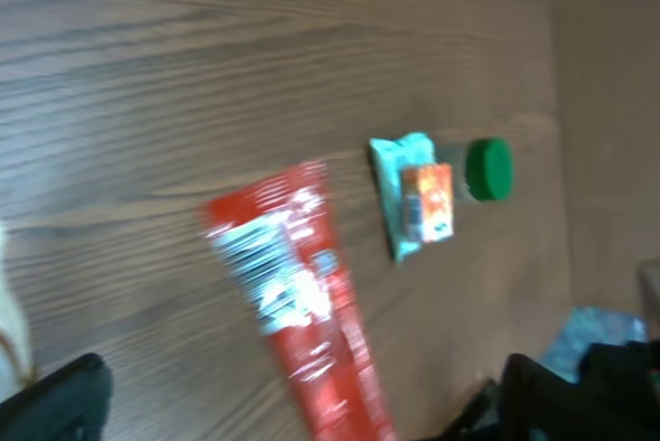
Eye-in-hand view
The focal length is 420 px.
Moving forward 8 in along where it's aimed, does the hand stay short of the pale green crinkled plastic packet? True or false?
true
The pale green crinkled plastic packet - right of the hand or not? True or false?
true
